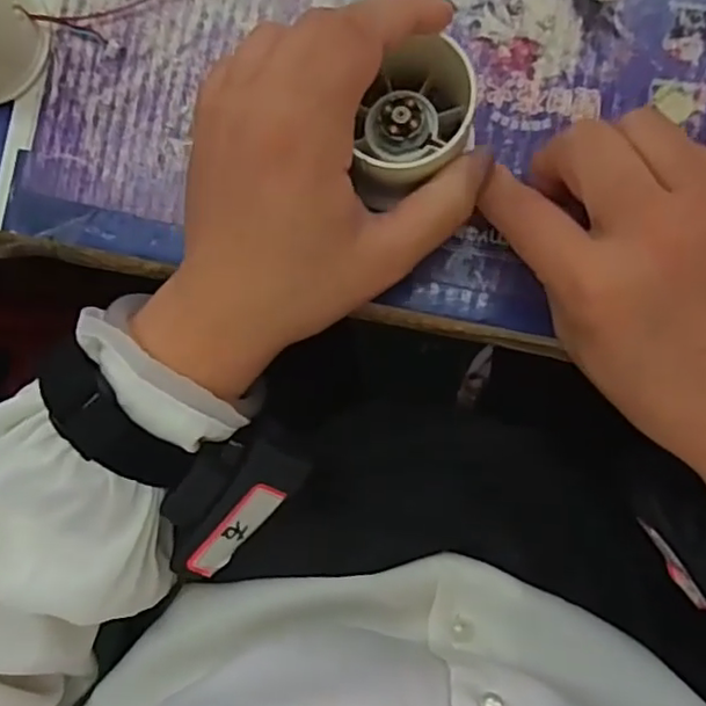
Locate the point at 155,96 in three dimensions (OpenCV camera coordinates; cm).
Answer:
(-8.7, -11.1, 30.1)

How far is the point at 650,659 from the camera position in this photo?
29.6 cm

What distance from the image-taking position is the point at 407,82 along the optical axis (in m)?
0.280

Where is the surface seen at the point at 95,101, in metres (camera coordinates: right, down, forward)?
(-0.114, -0.111, 0.304)

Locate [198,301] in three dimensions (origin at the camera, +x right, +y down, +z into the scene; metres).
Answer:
(-0.057, -0.018, 0.252)

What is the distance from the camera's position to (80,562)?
0.849 feet

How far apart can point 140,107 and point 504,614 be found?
269 millimetres

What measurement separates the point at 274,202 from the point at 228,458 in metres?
0.102

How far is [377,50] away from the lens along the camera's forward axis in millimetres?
228

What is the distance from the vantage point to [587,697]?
0.286 meters

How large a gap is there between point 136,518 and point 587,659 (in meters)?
0.192

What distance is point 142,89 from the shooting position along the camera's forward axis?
0.302 m

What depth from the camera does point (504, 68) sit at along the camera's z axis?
29.1 centimetres

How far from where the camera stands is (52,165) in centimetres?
30.2

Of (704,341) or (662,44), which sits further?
(662,44)

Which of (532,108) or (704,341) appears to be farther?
(532,108)

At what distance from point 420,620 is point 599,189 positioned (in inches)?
7.55

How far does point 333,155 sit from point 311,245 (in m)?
0.030

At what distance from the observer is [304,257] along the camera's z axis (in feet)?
0.787

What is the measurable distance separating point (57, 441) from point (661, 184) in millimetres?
225
